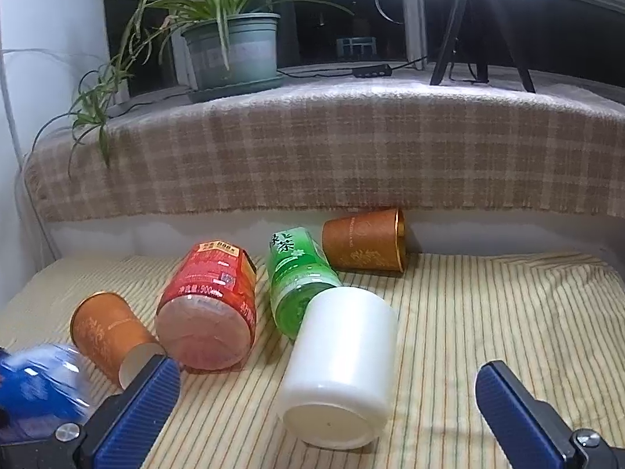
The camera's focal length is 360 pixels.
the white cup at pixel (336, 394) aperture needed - 0.070m
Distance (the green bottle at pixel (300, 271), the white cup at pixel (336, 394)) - 0.132m
